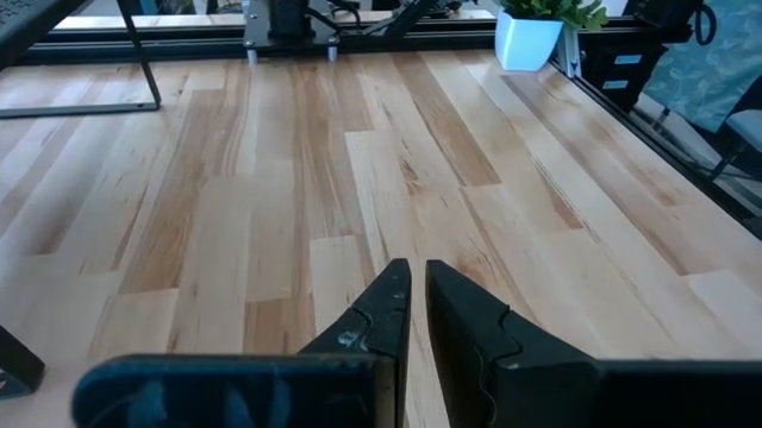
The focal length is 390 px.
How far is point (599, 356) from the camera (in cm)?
23.4
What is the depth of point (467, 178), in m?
0.354
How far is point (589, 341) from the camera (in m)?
0.240
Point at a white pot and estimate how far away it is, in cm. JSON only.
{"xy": [525, 36], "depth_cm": 47.9}
